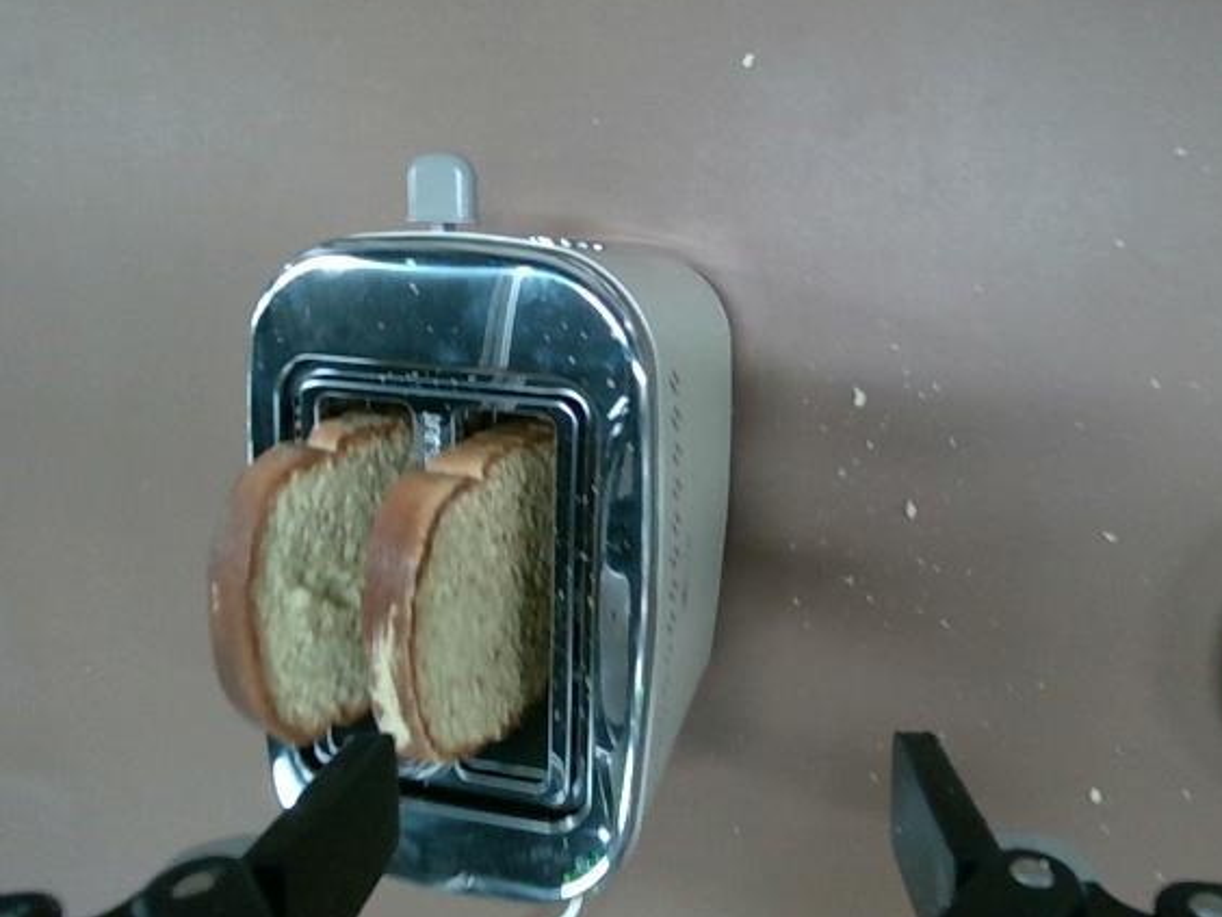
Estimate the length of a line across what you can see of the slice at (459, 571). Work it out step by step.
Physical size ≈ 10.4 cm
Endpoints: (459, 445), (459, 757)
Size in pixels = 757 - 445 = 312 px
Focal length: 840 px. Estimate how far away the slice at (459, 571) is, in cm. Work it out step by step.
Depth = focal length × physical size / size in pixels = 840 × 10.4 / 312 = 28.0 cm
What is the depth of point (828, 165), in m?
0.422
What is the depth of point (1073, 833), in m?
0.460
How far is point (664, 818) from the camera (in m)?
0.508
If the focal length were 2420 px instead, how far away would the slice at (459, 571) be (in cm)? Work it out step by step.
Depth = focal length × physical size / size in pixels = 2420 × 10.4 / 312 = 80.7 cm
